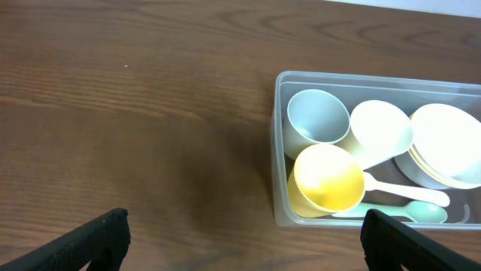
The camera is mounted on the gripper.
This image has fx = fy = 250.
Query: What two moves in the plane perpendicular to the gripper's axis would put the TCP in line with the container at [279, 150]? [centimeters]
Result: Right by 4.0 centimetres and down by 5.3 centimetres.
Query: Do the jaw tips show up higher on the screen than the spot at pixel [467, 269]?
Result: Yes.
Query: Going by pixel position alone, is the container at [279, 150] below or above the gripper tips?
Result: Above.
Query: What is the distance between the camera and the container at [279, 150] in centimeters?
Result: 25.3 centimetres.
